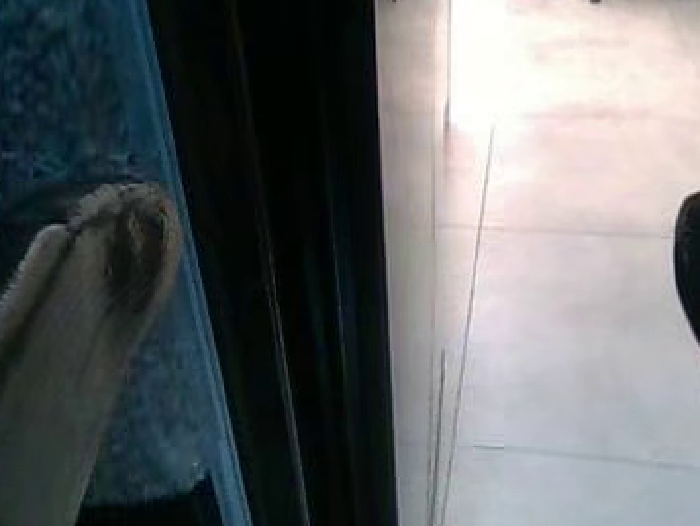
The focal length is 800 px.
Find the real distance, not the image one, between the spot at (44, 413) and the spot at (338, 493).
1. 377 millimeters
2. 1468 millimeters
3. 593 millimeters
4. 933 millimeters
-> 1
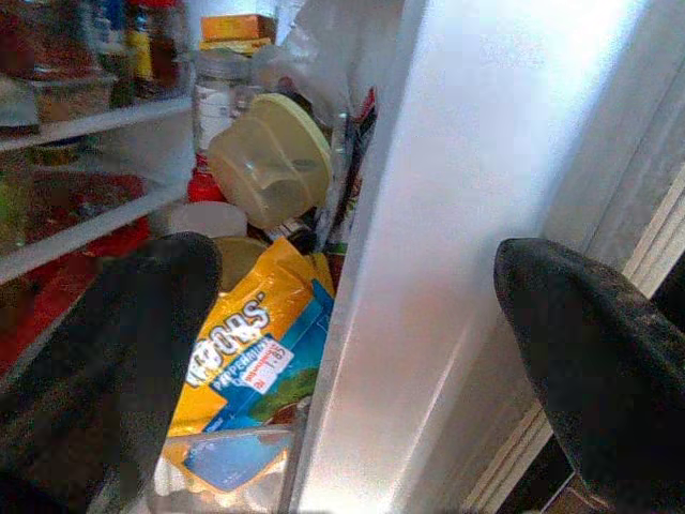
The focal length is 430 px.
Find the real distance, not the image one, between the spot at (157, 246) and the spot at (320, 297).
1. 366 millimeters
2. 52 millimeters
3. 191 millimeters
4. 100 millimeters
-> 4
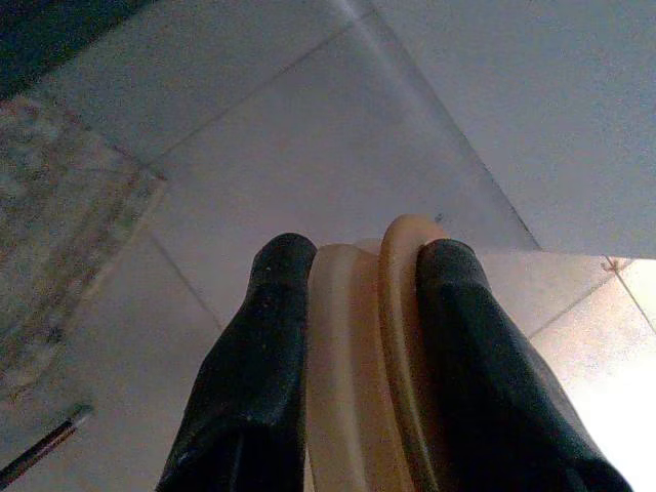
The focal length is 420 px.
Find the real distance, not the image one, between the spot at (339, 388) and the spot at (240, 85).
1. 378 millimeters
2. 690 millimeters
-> 2
